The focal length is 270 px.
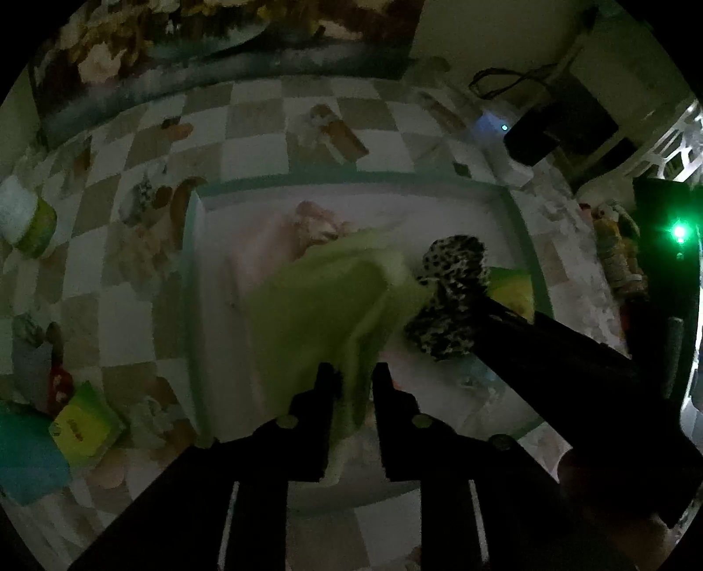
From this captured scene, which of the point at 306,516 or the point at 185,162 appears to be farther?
the point at 185,162

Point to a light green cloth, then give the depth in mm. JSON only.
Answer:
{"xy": [325, 307], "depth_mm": 140}

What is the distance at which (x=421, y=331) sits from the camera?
0.19 meters

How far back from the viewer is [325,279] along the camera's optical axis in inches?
5.61

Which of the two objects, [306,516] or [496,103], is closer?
[306,516]

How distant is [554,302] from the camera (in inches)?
10.05

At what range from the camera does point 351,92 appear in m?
0.27

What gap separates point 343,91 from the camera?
0.893 feet

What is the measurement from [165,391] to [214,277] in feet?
0.32

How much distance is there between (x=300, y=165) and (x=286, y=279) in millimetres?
141

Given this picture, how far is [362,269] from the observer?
0.470ft

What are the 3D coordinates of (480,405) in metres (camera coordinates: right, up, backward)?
(0.111, -0.089, -0.200)

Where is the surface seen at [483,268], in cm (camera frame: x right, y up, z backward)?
(9.7, 2.4, -17.9)

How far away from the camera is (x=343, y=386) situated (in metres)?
0.12

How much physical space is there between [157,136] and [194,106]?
0.06m

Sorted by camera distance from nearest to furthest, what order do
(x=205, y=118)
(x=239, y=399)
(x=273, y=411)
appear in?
(x=273, y=411), (x=239, y=399), (x=205, y=118)

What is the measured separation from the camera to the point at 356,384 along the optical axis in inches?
4.93

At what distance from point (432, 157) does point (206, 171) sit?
239 mm

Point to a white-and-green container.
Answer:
[26,219]
